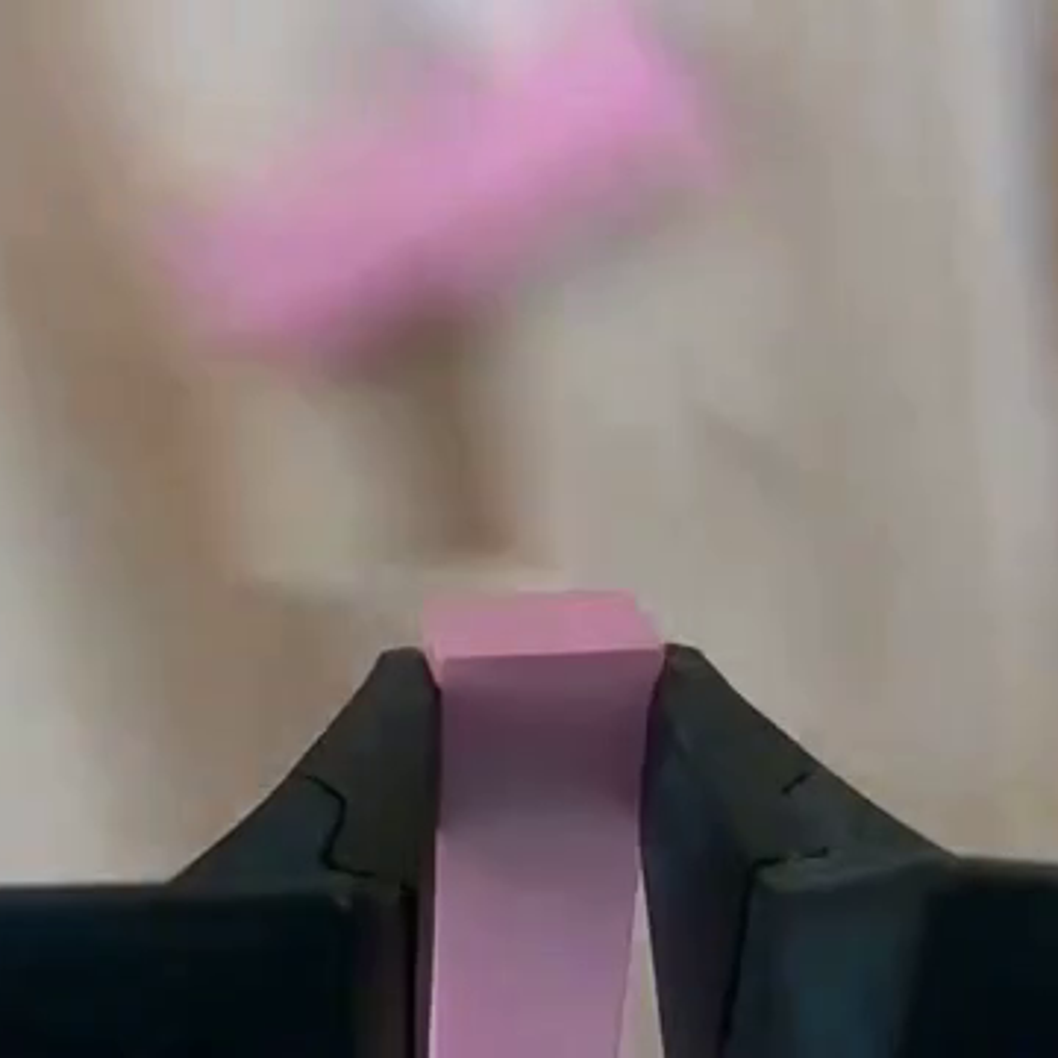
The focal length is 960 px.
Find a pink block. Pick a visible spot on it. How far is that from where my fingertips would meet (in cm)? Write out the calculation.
Where the fingertips would meet: pixel (517, 704), depth ≈ 11.0 cm
Pink block: pixel (427, 204), depth ≈ 14.8 cm
Forward = object depth − fingertip depth = 14.8 − 11.0 = 3.8 cm
Right of the fingertips ≈ -1.0 cm
Down from the fingertips ≈ -7.1 cm
Distance = √(forward² + right² + down²) = √(3.8² + (-1.0)² + (-7.1)²) = 8.1 cm
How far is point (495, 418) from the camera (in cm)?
15.6
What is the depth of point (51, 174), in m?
0.146
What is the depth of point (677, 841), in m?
0.078
